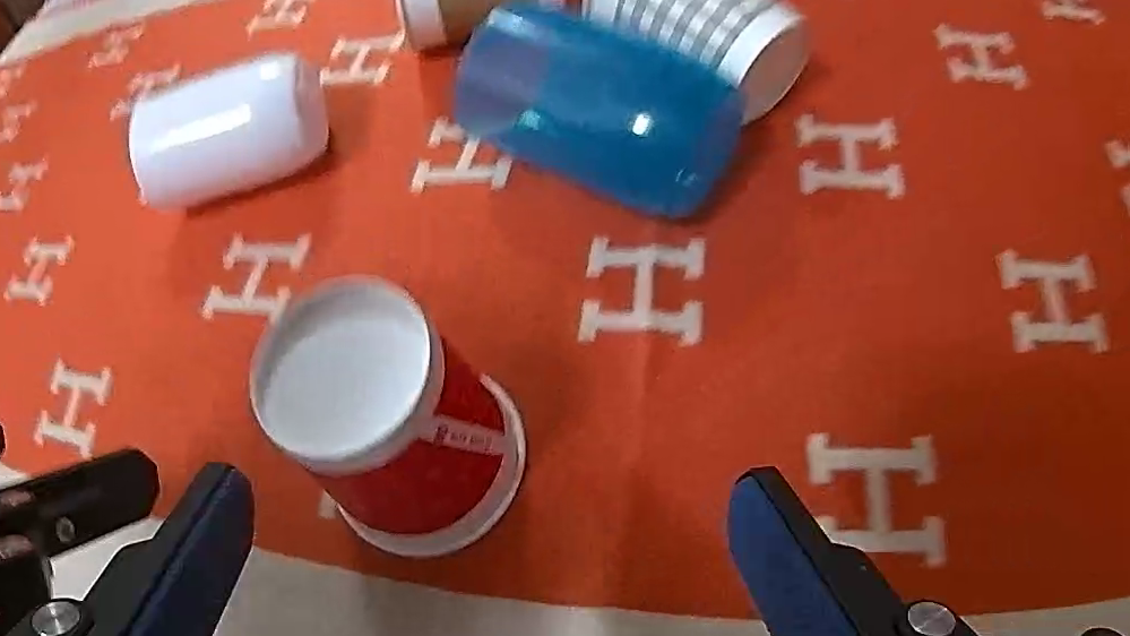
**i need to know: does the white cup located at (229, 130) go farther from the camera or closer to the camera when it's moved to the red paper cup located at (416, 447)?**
Closer.

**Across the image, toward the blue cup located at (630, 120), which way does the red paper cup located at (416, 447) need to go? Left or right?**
Right.

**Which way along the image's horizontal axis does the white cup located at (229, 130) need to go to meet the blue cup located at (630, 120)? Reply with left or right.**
Right.

